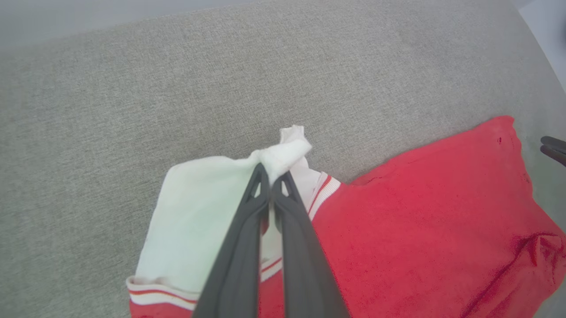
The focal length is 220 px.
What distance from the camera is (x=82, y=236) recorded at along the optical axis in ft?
0.47

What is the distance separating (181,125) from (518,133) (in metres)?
0.42

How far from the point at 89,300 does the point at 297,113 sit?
0.21 meters

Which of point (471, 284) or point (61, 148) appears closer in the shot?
point (61, 148)

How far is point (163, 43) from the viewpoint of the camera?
0.20 meters

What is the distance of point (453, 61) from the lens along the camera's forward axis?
0.28 metres

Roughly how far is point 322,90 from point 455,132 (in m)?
0.17

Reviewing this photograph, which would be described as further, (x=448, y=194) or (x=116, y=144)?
(x=448, y=194)

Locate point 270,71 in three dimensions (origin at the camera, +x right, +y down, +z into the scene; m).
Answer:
(-0.011, -0.078, 0.212)

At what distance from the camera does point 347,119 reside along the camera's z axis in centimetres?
21.4

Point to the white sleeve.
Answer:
(283, 152)

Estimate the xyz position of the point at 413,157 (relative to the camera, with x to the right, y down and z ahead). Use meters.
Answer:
(0.134, 0.006, 0.220)

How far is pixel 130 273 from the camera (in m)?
0.14

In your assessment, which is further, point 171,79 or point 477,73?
point 477,73

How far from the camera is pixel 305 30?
24.0 cm

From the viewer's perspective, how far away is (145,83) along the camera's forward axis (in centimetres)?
18.4

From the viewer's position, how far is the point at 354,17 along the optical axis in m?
0.26

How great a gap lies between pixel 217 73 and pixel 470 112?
0.30m

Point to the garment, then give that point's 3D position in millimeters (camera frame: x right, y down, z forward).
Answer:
[420,220], at (133, 67, 206)
